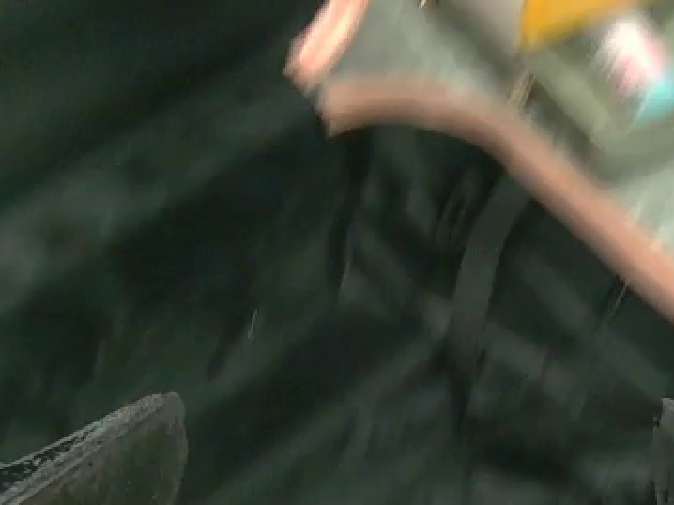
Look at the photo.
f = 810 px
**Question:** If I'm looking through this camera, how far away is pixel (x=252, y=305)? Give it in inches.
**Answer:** Pixel (x=252, y=305) sits 20.2 in from the camera.

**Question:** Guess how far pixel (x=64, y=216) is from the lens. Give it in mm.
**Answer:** The camera is separated from pixel (x=64, y=216) by 446 mm.

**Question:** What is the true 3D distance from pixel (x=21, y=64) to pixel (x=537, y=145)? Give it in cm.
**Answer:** The distance of pixel (x=21, y=64) from pixel (x=537, y=145) is about 27.7 cm.

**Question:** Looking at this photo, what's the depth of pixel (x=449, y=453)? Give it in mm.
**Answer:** Measured from the camera, pixel (x=449, y=453) is 476 mm away.

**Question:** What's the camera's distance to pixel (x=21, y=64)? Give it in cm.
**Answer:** In this image, the depth of pixel (x=21, y=64) is roughly 41.7 cm.

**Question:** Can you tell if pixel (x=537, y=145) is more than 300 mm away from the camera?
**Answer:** yep

